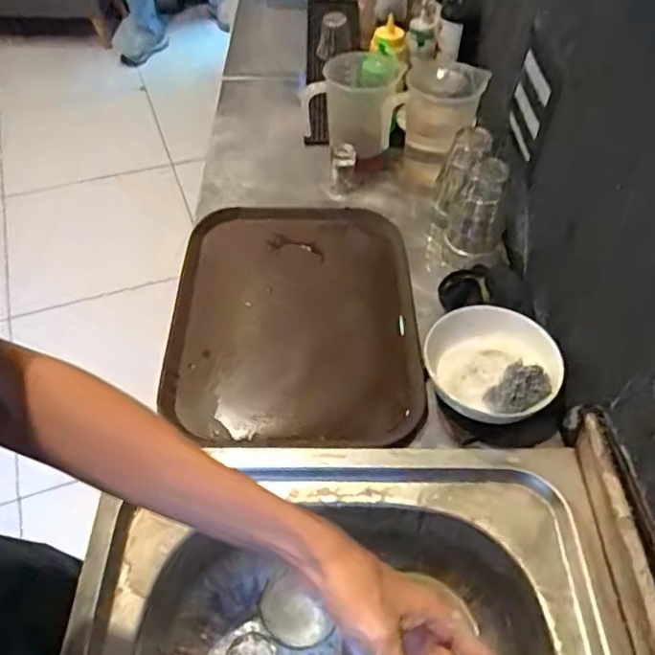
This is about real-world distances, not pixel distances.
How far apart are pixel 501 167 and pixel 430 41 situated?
13.91 inches

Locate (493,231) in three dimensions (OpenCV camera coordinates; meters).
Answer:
(0.222, -0.129, 0.797)

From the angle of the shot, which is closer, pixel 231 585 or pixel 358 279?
pixel 231 585

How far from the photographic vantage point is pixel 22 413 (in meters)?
0.38

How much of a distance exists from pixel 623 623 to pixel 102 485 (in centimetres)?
45.3

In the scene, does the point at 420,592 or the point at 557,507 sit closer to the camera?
the point at 420,592

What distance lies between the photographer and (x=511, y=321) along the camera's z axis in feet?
2.27

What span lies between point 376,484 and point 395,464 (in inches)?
1.07

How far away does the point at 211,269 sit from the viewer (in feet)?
2.73

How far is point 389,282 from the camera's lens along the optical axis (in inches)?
32.62

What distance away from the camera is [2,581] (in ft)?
1.77

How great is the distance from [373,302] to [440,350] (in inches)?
6.22

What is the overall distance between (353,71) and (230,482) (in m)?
0.73

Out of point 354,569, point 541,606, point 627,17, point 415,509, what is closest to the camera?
point 354,569

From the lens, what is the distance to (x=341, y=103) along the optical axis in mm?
902

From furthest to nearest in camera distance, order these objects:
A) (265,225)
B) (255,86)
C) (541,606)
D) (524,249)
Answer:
1. (255,86)
2. (265,225)
3. (524,249)
4. (541,606)

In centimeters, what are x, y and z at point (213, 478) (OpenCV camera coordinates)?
(-7.6, 10.1, 39.7)

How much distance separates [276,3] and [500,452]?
115.2 centimetres

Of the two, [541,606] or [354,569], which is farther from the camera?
[541,606]

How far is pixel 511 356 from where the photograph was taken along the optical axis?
0.69 meters

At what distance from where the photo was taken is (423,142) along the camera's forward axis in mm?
940

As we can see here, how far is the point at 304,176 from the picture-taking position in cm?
96.4

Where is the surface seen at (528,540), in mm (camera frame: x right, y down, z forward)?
(198, 211, 589)
